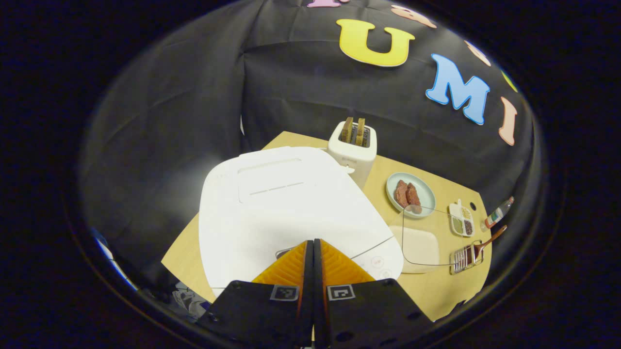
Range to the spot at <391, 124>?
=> About 23.4 in
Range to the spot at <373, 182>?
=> About 21.7 in
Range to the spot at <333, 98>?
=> About 23.9 in
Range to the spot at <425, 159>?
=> About 24.5 in
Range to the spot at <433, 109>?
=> About 17.9 in
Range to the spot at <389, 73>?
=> About 17.4 in
